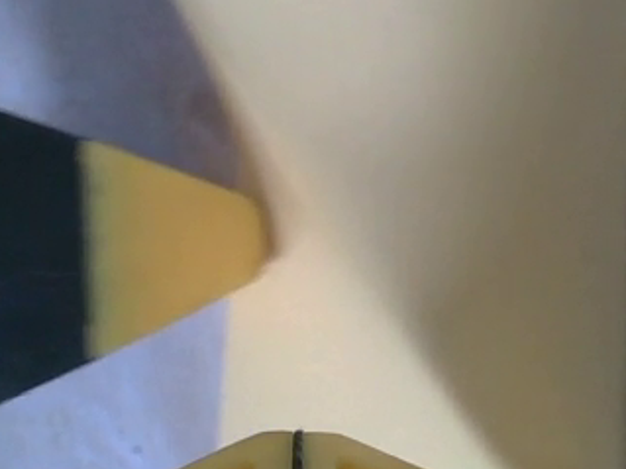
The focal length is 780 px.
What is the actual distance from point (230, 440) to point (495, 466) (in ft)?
0.252

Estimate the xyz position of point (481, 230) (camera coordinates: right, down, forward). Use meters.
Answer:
(0.024, -0.001, 0.112)

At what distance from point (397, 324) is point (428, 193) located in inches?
0.95

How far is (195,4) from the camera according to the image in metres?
0.157

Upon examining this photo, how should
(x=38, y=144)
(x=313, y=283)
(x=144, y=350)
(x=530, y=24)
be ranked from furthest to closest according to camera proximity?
1. (x=144, y=350)
2. (x=313, y=283)
3. (x=38, y=144)
4. (x=530, y=24)

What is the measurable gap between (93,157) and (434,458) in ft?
0.242

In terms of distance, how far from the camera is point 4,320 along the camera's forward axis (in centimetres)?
12.1

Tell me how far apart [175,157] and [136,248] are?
5.2 centimetres

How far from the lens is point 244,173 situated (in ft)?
0.509

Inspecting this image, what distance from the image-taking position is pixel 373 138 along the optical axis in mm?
125

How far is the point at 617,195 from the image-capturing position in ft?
0.312

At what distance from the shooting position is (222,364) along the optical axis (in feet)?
0.575

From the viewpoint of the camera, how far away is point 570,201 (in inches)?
3.95

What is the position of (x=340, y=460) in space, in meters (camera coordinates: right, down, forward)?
(0.003, 0.024, 0.084)

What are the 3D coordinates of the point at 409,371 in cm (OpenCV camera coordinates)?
(1.6, 2.2, 13.0)

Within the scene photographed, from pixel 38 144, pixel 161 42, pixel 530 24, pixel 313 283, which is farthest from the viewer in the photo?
pixel 161 42

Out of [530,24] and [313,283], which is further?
[313,283]

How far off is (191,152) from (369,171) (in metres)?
0.056

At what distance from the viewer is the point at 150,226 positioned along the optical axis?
128 mm

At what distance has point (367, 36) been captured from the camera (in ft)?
0.399

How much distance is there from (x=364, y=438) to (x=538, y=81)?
7.3 centimetres

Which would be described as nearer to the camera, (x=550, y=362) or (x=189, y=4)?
(x=550, y=362)

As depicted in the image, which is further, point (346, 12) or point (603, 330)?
point (346, 12)
